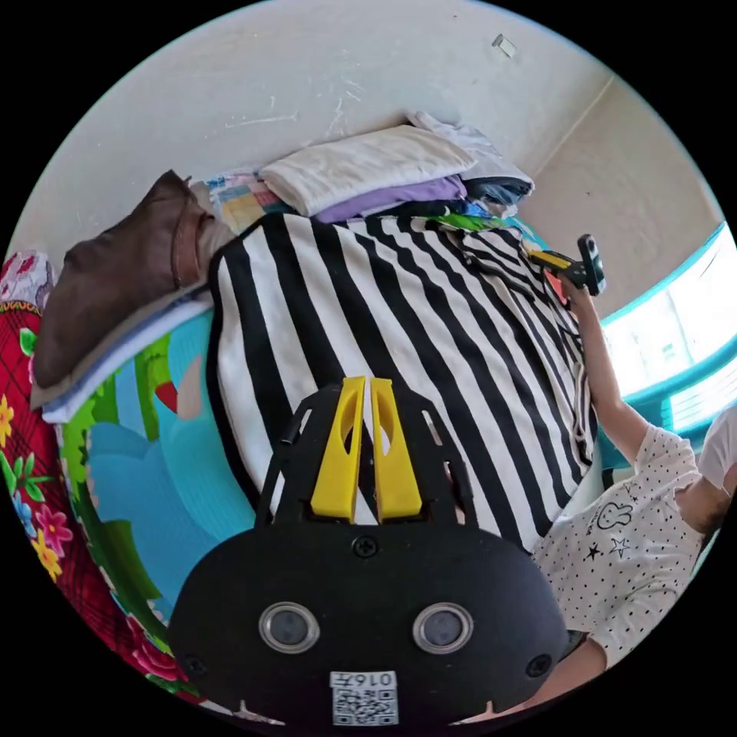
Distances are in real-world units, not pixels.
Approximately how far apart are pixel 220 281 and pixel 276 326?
0.122 metres

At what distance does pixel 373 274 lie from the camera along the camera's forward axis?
368 millimetres

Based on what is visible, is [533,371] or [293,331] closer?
[293,331]

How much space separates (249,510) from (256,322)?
0.261 metres

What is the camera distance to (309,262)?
0.334 m

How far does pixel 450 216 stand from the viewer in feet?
1.877

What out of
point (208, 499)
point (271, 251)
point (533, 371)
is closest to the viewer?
point (208, 499)

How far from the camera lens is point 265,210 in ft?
1.319

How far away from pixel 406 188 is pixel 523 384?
0.530 m

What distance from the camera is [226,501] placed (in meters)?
0.214

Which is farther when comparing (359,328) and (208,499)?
(359,328)

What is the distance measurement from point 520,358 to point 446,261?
0.278 metres

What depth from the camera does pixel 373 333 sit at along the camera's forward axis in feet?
1.111

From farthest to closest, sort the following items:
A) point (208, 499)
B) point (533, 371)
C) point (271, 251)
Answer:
point (533, 371)
point (271, 251)
point (208, 499)

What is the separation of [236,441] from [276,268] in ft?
0.907

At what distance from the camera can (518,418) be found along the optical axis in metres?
0.354

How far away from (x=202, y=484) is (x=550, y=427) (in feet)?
2.073

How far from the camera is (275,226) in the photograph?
322 mm

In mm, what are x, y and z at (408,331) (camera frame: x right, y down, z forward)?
(61, -77, 358)

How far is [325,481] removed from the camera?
0.223 feet

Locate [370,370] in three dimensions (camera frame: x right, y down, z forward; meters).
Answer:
(-0.003, -0.009, 0.318)

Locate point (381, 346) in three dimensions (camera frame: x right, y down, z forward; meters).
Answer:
(0.015, -0.047, 0.335)

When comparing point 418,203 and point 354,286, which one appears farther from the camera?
point 418,203
